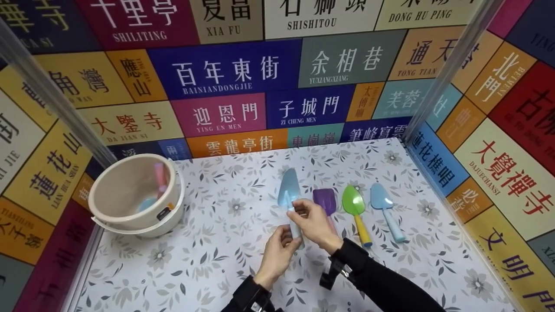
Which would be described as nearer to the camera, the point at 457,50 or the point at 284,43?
the point at 284,43

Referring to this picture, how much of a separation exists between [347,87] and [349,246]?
53.8 centimetres

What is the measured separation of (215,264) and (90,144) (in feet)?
1.944

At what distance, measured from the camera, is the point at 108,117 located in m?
0.743

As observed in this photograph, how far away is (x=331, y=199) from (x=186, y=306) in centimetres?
50.9

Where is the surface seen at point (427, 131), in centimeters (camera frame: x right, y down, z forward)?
(60.4, -11.0, 88.8)

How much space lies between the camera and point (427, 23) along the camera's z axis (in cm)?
63.4

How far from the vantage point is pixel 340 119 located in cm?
87.0

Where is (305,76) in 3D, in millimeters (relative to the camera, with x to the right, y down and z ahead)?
(107, -261, 719)

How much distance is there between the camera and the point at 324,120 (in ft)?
2.861

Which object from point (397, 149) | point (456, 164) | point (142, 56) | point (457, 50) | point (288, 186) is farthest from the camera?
point (397, 149)

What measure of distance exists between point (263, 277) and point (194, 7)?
2.016 ft

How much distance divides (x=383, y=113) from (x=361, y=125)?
0.294ft

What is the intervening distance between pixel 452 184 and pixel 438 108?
272 mm

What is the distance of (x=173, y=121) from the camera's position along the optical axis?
2.586 ft

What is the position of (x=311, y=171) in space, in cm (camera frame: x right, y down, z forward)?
(14.8, 4.5, 84.6)

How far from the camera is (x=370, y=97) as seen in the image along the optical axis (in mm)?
812

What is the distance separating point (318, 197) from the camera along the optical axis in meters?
0.765

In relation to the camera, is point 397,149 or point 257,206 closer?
point 257,206

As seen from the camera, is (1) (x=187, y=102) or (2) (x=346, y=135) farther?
(2) (x=346, y=135)

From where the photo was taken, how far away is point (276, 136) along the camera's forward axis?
35.35 inches

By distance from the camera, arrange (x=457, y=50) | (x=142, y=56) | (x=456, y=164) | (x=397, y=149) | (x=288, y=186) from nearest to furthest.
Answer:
(x=288, y=186), (x=142, y=56), (x=457, y=50), (x=456, y=164), (x=397, y=149)

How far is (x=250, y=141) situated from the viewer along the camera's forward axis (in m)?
0.905
